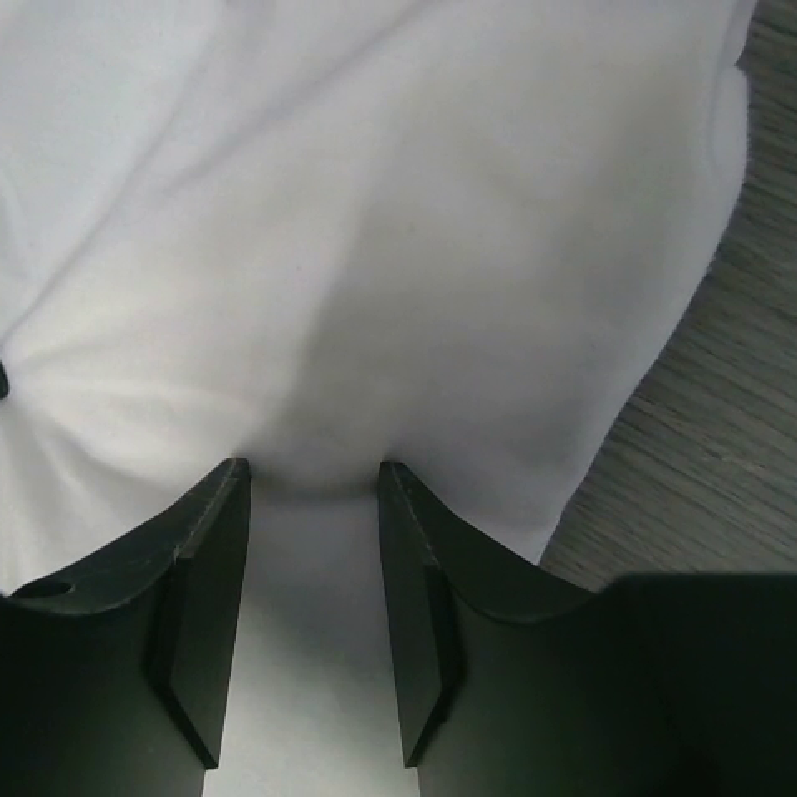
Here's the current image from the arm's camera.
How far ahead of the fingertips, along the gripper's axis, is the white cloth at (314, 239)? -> 35 mm
